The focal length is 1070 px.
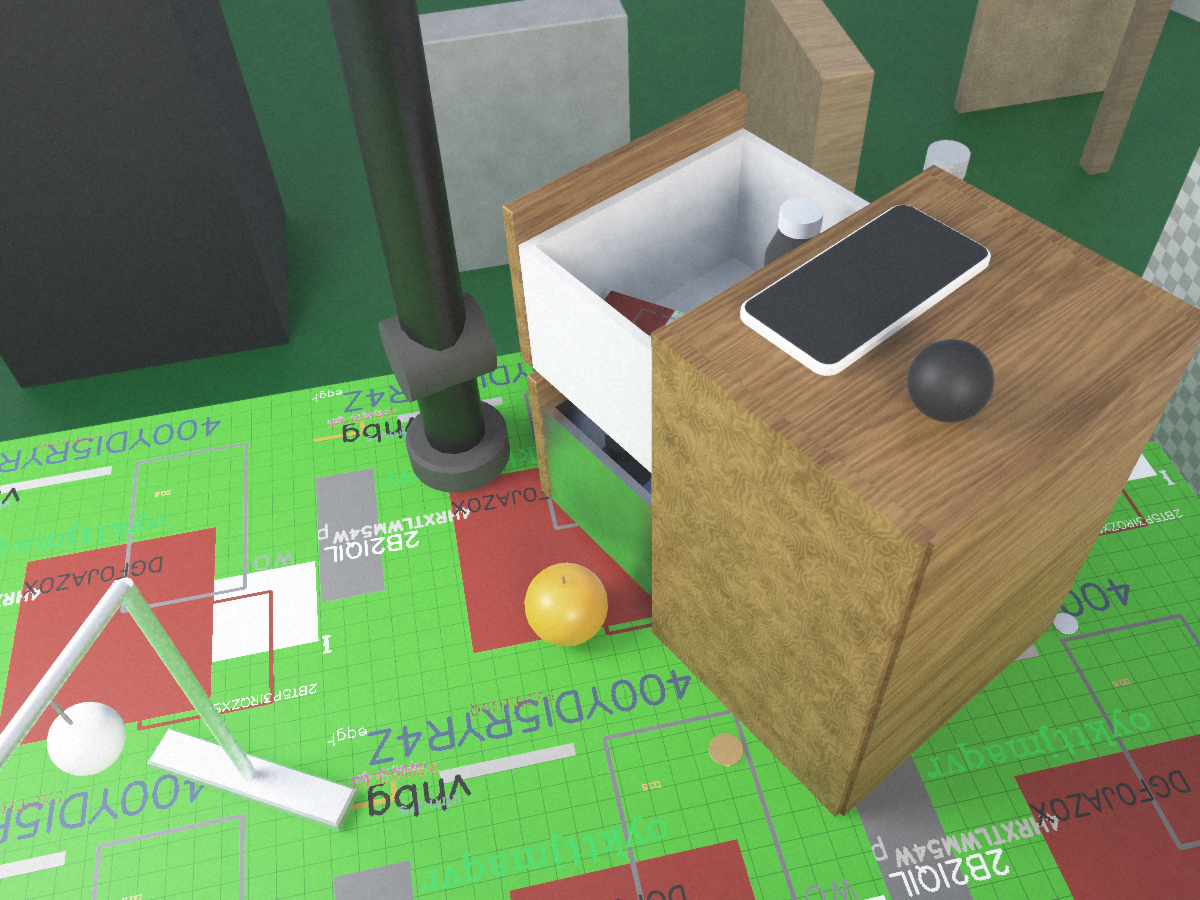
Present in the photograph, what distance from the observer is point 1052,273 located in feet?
2.11

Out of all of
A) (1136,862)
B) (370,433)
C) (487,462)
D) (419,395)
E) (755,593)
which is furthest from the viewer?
(370,433)

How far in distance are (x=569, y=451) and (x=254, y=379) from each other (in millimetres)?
1531

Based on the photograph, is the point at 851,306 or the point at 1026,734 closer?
the point at 851,306

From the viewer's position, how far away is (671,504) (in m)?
0.72

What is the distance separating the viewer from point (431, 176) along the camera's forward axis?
2.428 feet

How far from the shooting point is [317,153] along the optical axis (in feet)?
9.03

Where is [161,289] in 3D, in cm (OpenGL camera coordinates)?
(-86.5, 31.6, -211.5)

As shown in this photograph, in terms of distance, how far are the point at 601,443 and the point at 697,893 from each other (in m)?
0.38

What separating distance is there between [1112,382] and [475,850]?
517mm

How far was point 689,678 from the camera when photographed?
84.1cm

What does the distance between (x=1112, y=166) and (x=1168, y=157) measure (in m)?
0.15

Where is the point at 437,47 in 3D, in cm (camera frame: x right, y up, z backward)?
(-30.5, 75.6, -201.6)

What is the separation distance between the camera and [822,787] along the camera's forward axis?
2.478 feet

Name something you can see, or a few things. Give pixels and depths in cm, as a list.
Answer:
- phone [864,288]: 62.7 cm

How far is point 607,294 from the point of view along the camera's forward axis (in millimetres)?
826

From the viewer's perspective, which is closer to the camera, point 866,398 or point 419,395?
point 866,398

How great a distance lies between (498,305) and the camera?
7.683ft
